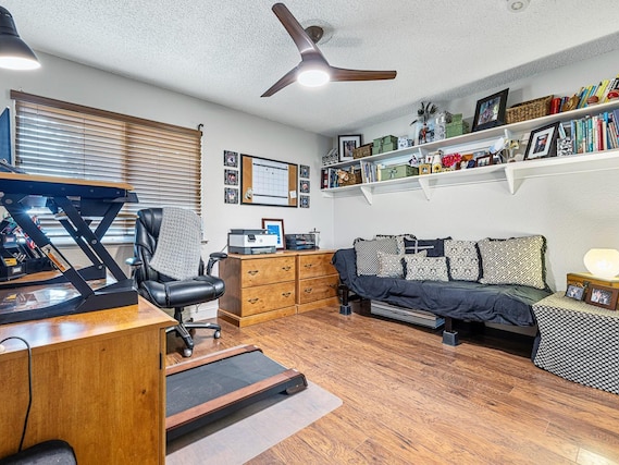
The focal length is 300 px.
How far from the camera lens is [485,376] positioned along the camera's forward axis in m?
2.07

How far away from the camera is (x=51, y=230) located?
236 centimetres

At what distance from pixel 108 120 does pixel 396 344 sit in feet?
10.5

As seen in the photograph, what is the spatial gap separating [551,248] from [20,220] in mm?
3510

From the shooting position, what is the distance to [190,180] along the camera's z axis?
3161mm

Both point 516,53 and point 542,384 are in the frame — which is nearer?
point 542,384

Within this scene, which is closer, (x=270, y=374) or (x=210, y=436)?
(x=210, y=436)

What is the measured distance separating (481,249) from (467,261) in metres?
0.17

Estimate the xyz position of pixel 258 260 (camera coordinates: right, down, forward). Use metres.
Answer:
(-0.54, 0.29, 3.12)

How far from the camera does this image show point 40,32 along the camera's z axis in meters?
2.02

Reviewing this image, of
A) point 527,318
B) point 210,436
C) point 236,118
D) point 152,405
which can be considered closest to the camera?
point 152,405

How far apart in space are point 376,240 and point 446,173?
99 cm

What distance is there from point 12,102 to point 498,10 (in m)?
3.48

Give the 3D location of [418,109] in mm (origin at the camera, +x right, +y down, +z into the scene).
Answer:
(1228, -1398, 3512)

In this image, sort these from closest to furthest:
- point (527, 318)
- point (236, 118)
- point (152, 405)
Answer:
point (152, 405) → point (527, 318) → point (236, 118)

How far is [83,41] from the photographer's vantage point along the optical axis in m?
2.15

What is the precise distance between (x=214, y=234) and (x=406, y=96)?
253cm

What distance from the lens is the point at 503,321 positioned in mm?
2337

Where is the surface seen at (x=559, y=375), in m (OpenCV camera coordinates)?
(1.64, 0.94, 2.08)

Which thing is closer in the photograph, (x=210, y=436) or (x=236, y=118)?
(x=210, y=436)

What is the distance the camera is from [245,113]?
358cm

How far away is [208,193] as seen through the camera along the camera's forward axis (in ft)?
10.8

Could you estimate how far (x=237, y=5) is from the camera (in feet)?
6.04
